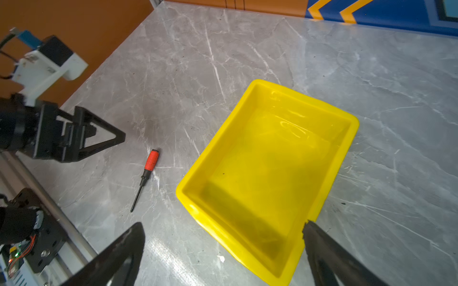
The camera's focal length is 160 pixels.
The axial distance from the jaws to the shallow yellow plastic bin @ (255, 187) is 160 mm.
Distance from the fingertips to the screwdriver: 294 mm.
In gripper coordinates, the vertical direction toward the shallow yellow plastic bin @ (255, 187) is down.
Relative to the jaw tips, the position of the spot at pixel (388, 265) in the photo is lower.
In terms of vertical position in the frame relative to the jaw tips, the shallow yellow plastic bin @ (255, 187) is further up.
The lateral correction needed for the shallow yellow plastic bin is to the right.
